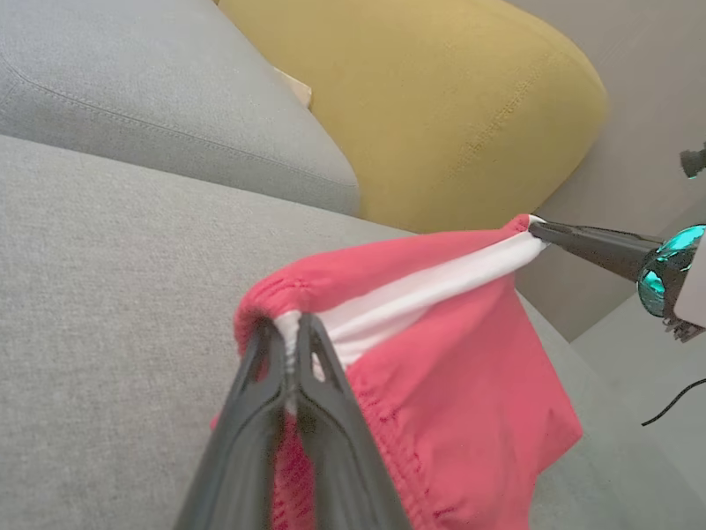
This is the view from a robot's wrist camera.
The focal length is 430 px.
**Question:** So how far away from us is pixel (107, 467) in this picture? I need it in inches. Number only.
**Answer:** 5.2

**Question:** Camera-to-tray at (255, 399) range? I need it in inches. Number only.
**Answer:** not in the image

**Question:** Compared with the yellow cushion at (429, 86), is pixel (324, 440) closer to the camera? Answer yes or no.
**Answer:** yes

